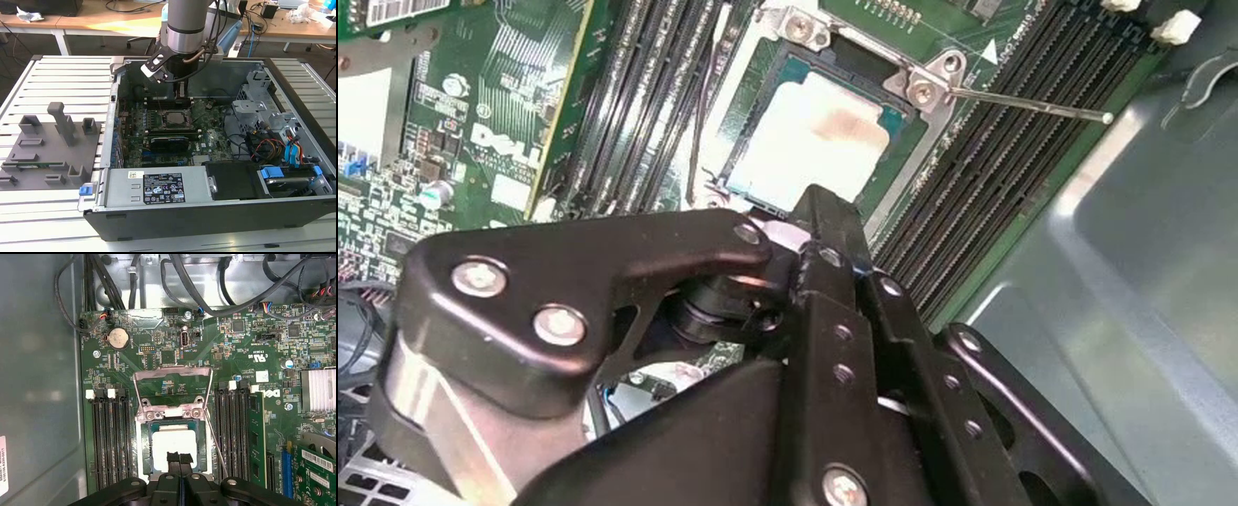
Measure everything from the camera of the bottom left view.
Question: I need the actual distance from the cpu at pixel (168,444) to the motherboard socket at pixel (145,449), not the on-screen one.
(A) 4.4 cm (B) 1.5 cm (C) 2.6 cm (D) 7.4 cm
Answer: (C) 2.6 cm

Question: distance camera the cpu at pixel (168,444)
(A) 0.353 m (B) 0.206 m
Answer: (B) 0.206 m

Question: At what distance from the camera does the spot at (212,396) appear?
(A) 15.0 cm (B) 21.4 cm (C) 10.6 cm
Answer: (B) 21.4 cm

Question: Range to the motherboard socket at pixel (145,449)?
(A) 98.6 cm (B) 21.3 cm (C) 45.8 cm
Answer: (B) 21.3 cm

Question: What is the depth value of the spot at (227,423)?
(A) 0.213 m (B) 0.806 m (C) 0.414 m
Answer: (A) 0.213 m

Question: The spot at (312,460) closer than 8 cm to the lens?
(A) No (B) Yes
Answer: (A) No

